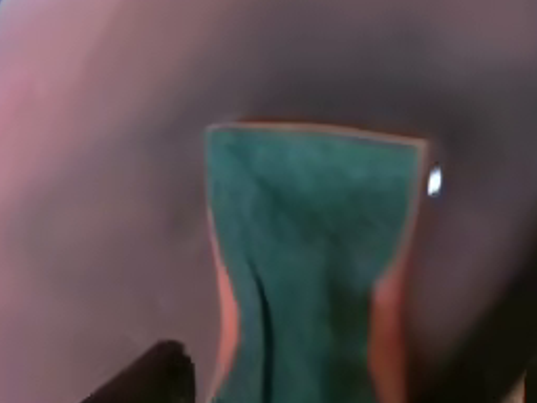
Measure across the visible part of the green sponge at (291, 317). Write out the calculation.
Actual size ≈ 4.5 cm
Edge pixels: (223, 312), (399, 325)
Apparent size = √((399 - 223)² + (325 - 312)²) = 176 px
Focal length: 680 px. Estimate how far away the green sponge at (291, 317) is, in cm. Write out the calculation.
Distance = focal length · actual size / apparent size = 680 · 4.5 / 176 = 17.4 cm
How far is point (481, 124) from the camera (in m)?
0.190
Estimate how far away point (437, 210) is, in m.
0.191
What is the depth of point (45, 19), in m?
0.206
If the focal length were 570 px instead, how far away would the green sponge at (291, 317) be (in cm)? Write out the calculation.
Distance = focal length · actual size / apparent size = 570 · 4.5 / 176 = 14.6 cm
